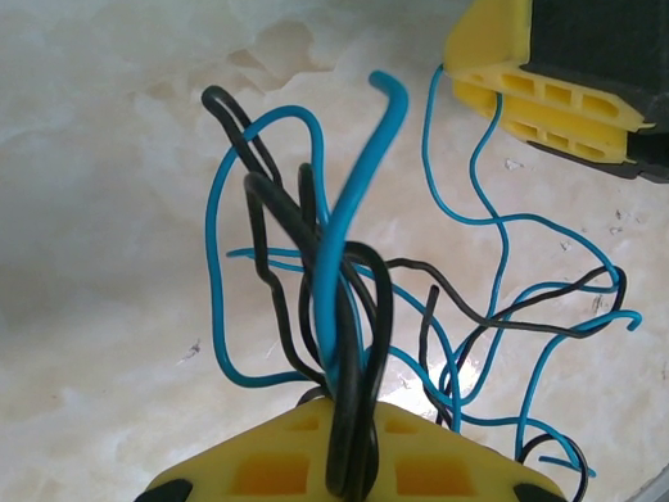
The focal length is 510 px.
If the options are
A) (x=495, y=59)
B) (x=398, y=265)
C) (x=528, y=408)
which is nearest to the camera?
(x=495, y=59)

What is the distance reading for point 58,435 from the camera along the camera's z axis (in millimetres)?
178

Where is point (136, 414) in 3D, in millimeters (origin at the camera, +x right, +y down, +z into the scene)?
(-73, 60, 188)

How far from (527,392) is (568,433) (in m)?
0.036

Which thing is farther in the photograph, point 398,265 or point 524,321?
point 524,321

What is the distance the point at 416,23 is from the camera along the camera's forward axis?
0.243 meters

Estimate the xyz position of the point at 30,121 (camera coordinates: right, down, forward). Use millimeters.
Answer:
(-109, -46, 181)

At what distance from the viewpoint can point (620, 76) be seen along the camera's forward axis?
11.8 cm

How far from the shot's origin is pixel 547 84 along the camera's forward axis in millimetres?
134

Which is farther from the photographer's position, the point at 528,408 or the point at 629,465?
the point at 629,465

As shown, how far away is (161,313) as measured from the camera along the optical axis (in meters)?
0.193

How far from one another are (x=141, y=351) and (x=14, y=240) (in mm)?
58

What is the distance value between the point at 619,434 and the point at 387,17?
25.2 cm

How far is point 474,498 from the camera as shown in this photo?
6.1cm

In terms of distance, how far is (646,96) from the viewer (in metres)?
0.116

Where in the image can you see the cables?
(330, 266)

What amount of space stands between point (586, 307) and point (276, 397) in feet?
0.572

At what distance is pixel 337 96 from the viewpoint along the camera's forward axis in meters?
0.225
